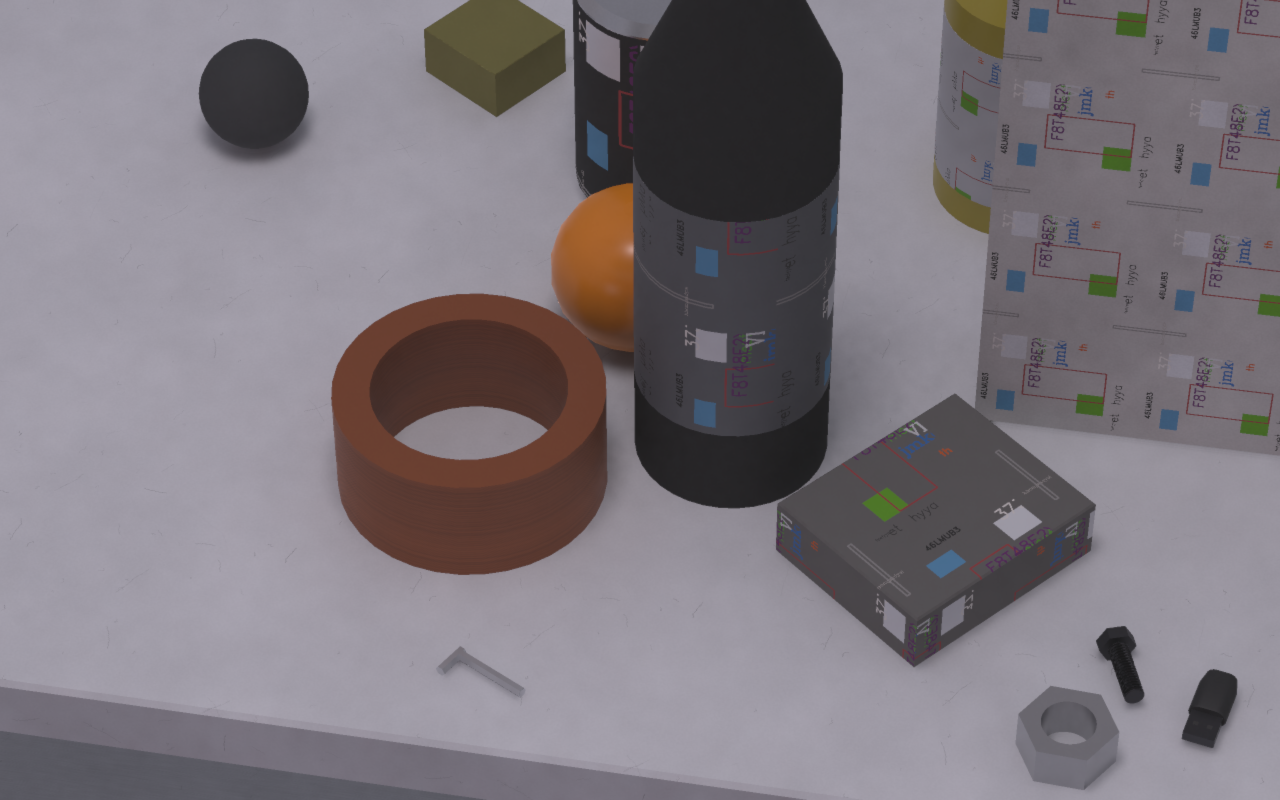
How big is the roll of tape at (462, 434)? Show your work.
Actual size ≈ 10.3 cm
Edge pixels: (334, 434), (606, 434)
Apparent size = 606 − 334 = 272 px
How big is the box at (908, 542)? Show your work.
Actual size ≈ 9.7 cm
Edge pixels: (830, 595), (1037, 458)
Apparent size = √((1037 − 830)² + (595 − 458)²) = 248 px
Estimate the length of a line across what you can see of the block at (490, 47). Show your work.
Actual size ≈ 5.2 cm
Edge pixels: (444, 17), (546, 83)
Apparent size = √((546 − 444)² + (83 − 17)²) = 121 px
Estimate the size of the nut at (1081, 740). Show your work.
Actual size ≈ 3.6 cm
Edge pixels: (1017, 729), (1117, 746)
Apparent size = √((1117 − 1017)² + (746 − 729)²) = 101 px
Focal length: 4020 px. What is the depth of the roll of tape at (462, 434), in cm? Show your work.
Depth = focal length × actual size ÷ apparent size = 4020 × 10.3 ÷ 272 = 152.2 cm
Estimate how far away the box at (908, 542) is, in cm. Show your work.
Depth = focal length × actual size ÷ apparent size = 4020 × 9.7 ÷ 248 = 157.2 cm
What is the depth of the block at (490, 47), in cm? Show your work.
Depth = focal length × actual size ÷ apparent size = 4020 × 5.2 ÷ 121 = 172.8 cm
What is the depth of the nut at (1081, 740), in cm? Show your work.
Depth = focal length × actual size ÷ apparent size = 4020 × 3.6 ÷ 101 = 143.3 cm
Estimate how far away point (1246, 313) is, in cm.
152.1
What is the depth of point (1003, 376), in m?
1.567
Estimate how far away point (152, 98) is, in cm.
172.5
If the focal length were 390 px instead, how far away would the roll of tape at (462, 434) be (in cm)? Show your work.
Depth = focal length × actual size ÷ apparent size = 390 × 10.3 ÷ 272 = 14.8 cm
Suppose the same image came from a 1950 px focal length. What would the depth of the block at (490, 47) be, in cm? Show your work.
Depth = focal length × actual size ÷ apparent size = 1950 × 5.2 ÷ 121 = 83.8 cm
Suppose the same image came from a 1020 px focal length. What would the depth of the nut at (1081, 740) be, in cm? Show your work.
Depth = focal length × actual size ÷ apparent size = 1020 × 3.6 ÷ 101 = 36.4 cm
